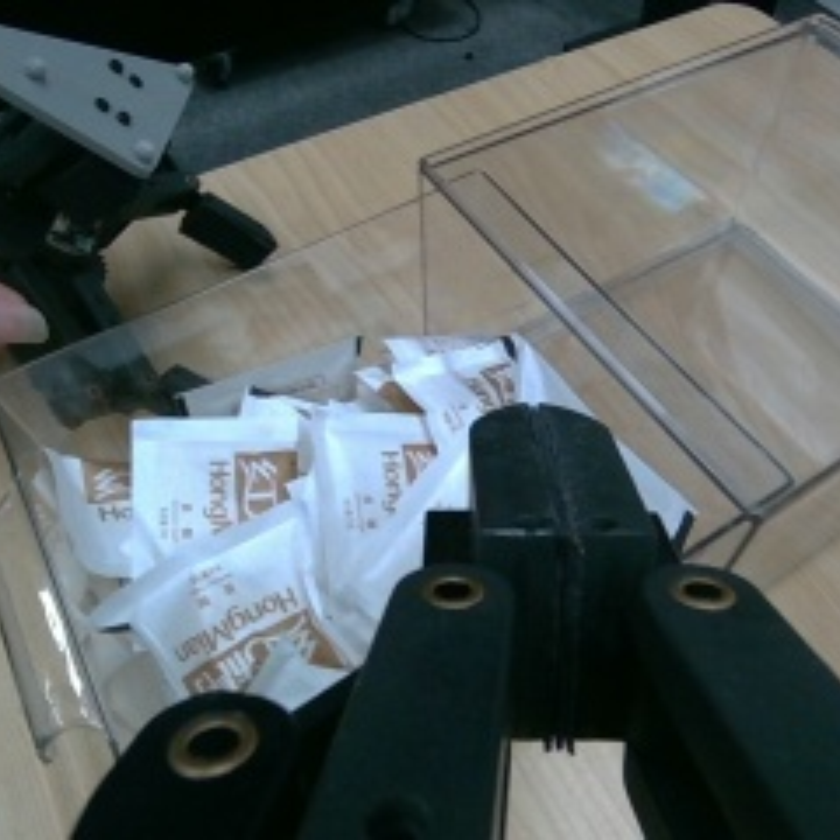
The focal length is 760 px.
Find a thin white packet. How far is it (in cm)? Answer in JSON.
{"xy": [215, 463], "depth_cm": 23.3}
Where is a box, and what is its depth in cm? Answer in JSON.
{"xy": [785, 250], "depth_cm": 38.3}
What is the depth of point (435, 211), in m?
0.252
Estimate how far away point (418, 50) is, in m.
1.615
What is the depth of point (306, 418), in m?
0.251
